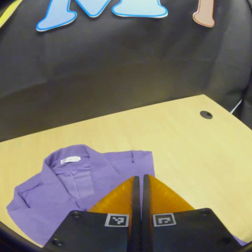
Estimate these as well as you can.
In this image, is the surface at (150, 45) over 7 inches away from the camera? Yes
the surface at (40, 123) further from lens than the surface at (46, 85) Yes
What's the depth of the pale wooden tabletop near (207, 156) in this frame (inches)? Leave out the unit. 12.1
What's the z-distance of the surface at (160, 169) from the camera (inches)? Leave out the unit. 11.6
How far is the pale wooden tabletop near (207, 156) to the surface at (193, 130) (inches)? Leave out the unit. 4.6
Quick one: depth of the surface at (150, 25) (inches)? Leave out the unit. 9.9
